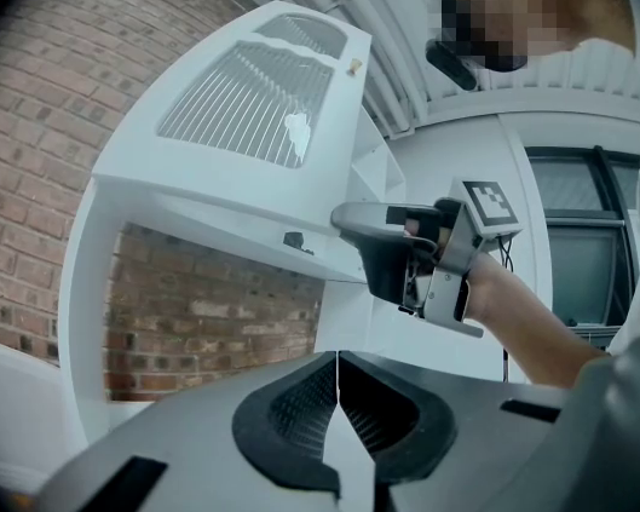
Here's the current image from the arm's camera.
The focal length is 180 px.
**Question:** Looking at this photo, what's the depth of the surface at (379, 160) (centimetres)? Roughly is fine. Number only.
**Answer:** 74

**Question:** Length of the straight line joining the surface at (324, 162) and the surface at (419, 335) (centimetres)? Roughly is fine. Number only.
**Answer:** 109

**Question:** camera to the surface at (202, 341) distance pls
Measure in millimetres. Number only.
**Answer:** 477

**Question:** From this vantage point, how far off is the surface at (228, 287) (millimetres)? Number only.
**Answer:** 549

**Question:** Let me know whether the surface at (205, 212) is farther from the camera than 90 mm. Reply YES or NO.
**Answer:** YES

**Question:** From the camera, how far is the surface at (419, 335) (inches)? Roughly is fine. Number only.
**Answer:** 36

